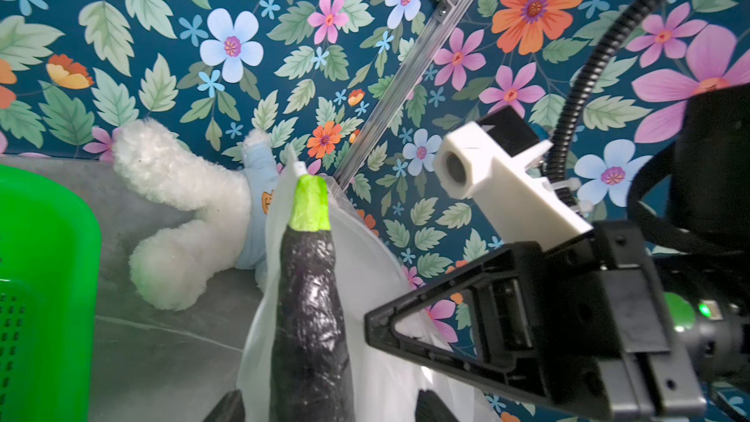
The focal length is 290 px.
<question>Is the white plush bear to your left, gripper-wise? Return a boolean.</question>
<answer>true</answer>
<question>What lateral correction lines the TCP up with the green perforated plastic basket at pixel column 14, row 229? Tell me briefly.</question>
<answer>About 26.0 cm left, I think.</answer>
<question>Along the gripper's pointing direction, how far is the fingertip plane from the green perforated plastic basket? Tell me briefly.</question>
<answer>Something like 15.2 cm.</answer>
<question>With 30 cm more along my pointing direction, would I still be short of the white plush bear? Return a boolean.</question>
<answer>false</answer>
